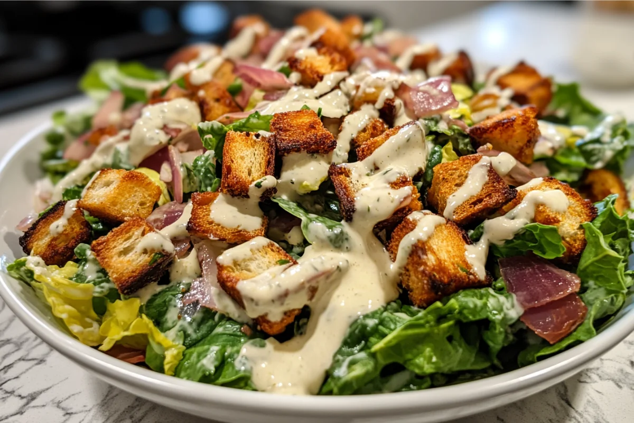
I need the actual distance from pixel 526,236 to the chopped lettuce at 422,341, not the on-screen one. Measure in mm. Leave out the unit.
59
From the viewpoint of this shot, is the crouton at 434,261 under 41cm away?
Yes.
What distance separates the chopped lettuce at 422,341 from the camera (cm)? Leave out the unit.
28.7
